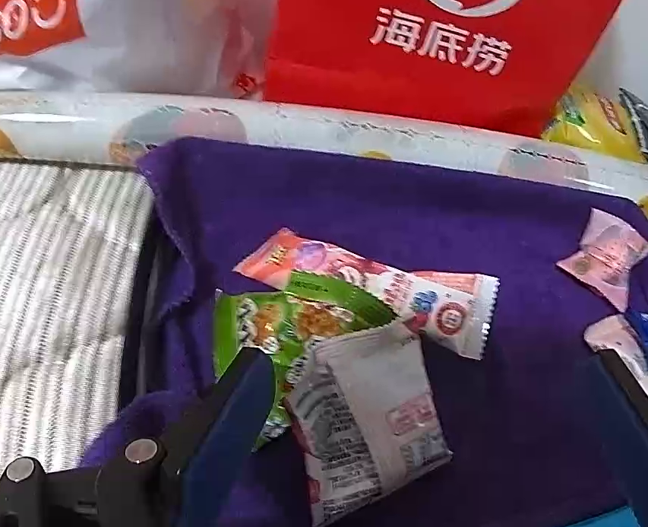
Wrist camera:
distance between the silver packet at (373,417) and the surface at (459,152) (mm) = 186
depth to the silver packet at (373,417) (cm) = 16.1
